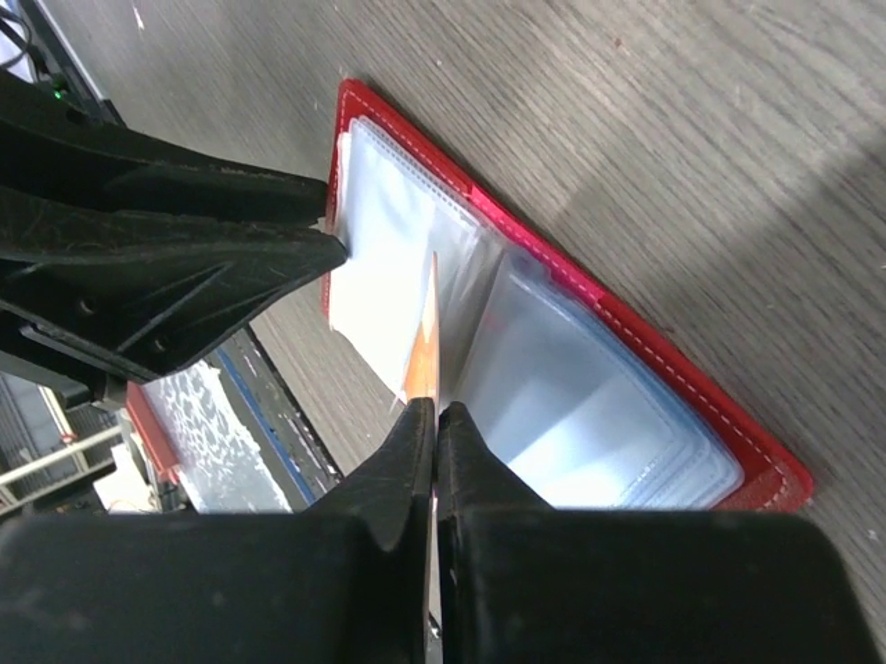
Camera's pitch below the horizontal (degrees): 34
